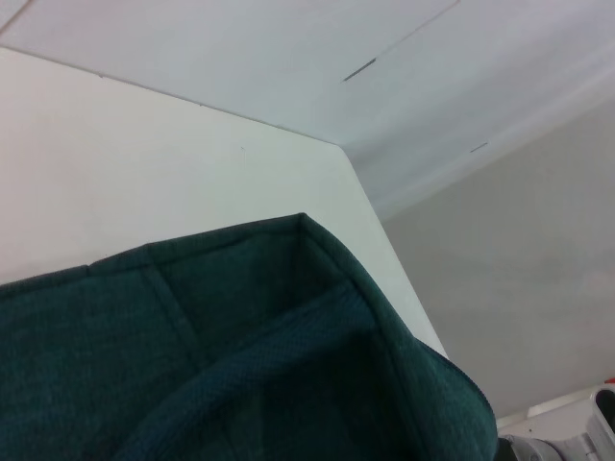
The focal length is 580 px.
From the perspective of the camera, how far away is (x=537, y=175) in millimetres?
1510

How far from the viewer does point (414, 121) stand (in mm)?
934

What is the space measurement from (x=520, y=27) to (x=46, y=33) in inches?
22.36

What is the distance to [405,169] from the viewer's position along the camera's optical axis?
1.215 m

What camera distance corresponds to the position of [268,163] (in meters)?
0.664

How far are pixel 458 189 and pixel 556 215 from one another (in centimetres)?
25.2

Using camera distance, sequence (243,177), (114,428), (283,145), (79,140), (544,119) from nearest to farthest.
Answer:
(114,428) → (79,140) → (243,177) → (283,145) → (544,119)

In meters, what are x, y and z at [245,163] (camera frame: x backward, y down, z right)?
(-0.619, -0.074, -0.060)

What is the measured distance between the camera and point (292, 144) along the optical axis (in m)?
0.747

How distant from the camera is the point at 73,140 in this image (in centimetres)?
41.5

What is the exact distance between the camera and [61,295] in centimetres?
30.8

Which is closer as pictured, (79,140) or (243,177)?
(79,140)

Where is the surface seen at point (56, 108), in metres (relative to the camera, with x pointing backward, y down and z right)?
(-0.416, -0.088, -0.173)

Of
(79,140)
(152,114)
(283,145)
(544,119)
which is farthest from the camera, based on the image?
(544,119)

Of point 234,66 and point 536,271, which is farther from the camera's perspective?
point 536,271

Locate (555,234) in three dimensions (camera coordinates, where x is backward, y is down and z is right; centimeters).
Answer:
(-153.1, 0.4, 65.9)

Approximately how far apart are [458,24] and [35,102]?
458 mm

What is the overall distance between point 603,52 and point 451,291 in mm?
819

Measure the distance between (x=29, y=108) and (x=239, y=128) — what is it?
0.908 feet

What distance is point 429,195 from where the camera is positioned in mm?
1590

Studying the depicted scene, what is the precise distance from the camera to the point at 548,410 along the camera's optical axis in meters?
1.670

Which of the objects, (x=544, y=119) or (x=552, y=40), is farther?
(x=544, y=119)

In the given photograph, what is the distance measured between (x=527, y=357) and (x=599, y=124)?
2.130 feet
